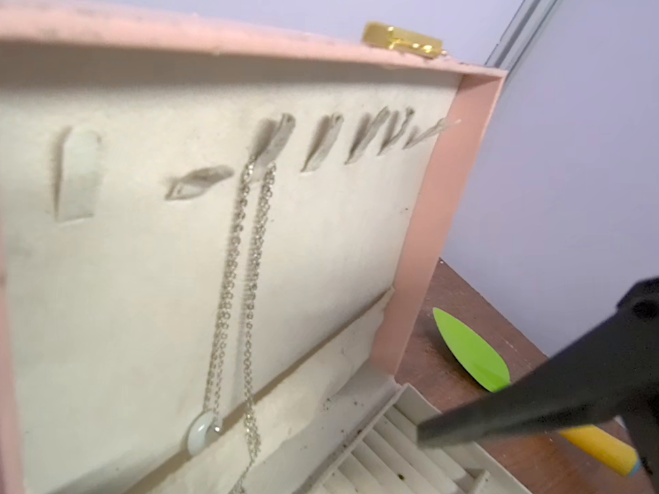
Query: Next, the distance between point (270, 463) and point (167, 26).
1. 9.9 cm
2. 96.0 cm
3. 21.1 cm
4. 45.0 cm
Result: 3
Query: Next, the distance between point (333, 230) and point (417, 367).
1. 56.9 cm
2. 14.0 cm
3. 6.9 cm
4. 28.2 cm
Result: 4
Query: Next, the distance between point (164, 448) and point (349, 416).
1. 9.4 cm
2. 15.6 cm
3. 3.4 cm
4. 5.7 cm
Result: 2
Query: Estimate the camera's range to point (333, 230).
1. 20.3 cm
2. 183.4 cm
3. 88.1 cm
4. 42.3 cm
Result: 1
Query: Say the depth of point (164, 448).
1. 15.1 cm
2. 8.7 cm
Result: 1
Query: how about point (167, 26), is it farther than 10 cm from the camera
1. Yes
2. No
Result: 2
